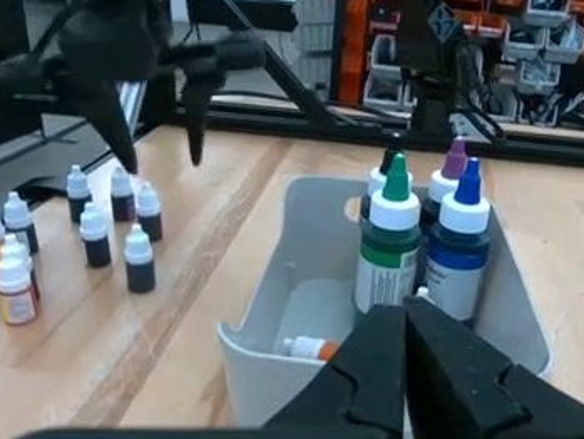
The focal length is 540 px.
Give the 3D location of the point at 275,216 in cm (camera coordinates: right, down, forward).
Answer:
(-1.4, -0.2, 50.5)

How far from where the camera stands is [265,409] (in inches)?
8.69

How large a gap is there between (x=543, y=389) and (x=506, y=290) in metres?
0.229

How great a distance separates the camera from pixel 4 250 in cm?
34.8

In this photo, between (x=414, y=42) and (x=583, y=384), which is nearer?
(x=583, y=384)

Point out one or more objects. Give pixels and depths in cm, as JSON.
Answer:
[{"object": "tray", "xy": [315, 257], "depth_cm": 39.9}]

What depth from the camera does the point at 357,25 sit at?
2.232 m

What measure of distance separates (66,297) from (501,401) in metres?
0.367

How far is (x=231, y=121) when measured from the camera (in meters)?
0.723

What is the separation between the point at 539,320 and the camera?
22.7 cm

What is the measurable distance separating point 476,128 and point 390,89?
160.9cm

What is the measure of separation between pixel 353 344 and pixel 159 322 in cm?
29.7

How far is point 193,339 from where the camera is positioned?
0.345 m

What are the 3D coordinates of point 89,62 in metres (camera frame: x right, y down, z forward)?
(-0.120, -0.094, 0.342)

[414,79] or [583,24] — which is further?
[583,24]

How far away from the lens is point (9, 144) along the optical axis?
269.6 cm

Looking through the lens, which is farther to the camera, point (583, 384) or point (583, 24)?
point (583, 24)

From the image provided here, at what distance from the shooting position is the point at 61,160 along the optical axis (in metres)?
2.622
